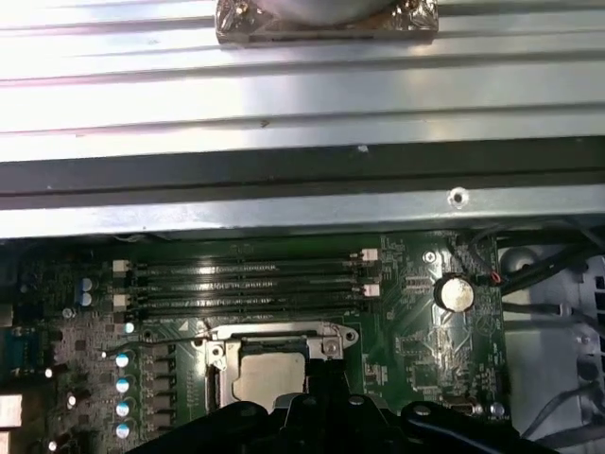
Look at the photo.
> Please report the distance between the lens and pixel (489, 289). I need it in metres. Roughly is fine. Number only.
0.23
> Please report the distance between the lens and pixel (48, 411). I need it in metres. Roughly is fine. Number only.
0.23
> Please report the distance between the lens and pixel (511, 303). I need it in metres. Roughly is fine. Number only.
0.25
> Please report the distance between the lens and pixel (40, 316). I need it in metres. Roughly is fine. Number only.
0.23
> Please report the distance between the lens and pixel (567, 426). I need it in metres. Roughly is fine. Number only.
0.24
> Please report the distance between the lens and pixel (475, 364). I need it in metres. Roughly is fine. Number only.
0.23
